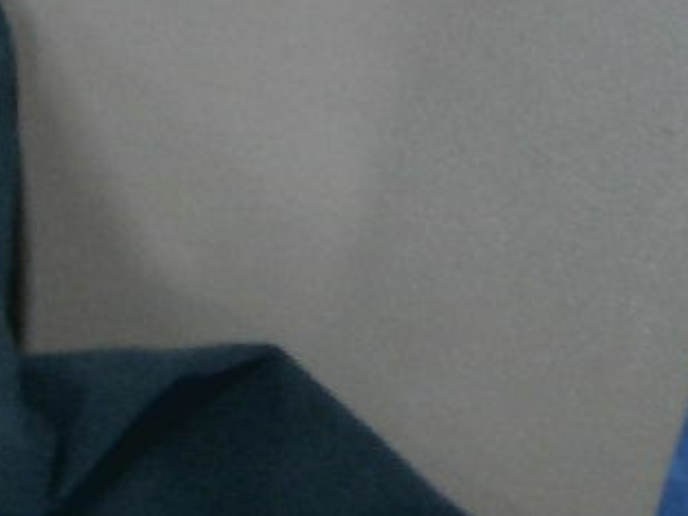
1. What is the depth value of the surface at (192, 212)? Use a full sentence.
The surface at (192, 212) has a depth from the camera of 17.5 centimetres.
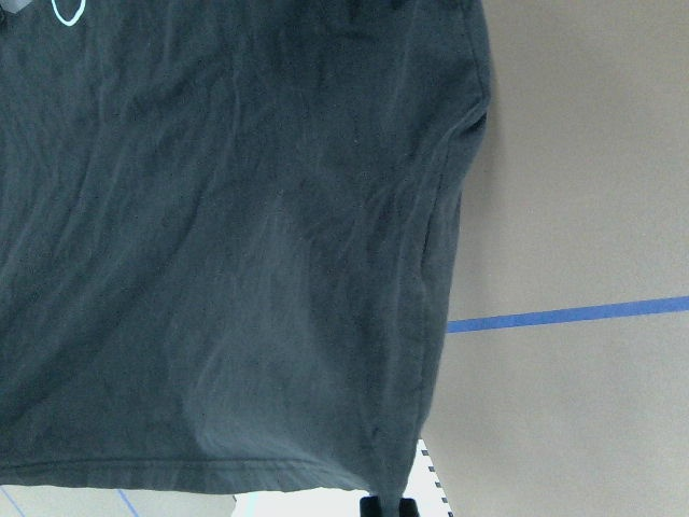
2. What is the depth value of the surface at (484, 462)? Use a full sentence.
The surface at (484, 462) has a depth from the camera of 43.7 centimetres.
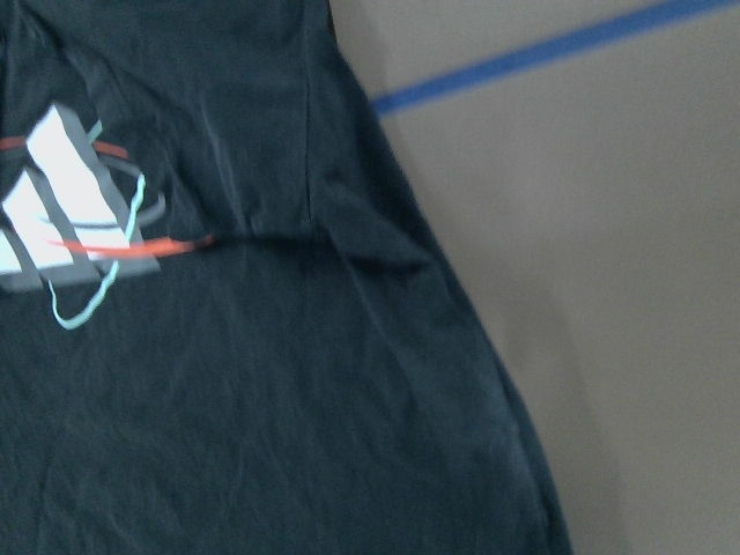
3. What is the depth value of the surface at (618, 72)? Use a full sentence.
The surface at (618, 72) has a depth from the camera of 21.2 centimetres.
